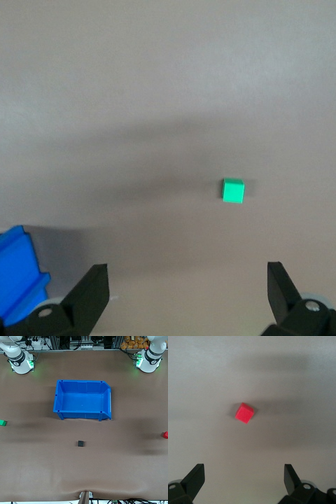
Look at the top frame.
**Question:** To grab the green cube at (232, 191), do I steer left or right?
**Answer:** Right.

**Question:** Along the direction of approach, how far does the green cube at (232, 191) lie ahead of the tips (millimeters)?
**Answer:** 334 mm.

